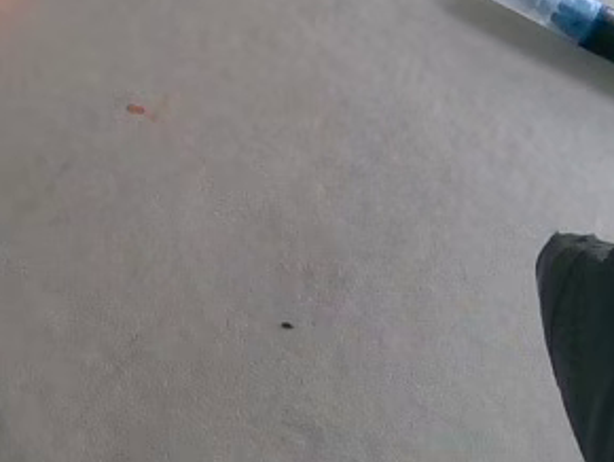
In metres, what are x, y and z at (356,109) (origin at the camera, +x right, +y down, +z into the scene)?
(0.012, -0.030, 0.208)

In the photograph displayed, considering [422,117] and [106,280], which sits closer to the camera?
[106,280]

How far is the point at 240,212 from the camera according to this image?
181 millimetres

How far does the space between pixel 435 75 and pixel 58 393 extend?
12.8 cm

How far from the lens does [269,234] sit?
18.0 cm

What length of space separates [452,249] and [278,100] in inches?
2.10

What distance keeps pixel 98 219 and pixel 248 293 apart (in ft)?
0.114

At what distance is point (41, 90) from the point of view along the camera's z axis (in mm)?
187

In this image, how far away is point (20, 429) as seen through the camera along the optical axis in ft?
0.467

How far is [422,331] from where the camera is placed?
176 millimetres

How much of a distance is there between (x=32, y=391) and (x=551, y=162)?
13.5 centimetres

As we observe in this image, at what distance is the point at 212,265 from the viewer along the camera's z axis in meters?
0.172

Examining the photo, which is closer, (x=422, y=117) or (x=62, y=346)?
(x=62, y=346)

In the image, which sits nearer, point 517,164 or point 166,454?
point 166,454

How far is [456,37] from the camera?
23.3cm

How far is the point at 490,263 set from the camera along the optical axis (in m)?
0.191

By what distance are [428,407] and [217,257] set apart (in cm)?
5.0

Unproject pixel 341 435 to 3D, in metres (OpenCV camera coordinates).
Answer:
(0.006, 0.038, 0.159)

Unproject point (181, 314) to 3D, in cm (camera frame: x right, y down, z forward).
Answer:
(-2.5, 1.6, 16.3)

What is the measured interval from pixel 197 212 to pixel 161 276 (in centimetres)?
1.8

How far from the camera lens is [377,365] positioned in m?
0.169
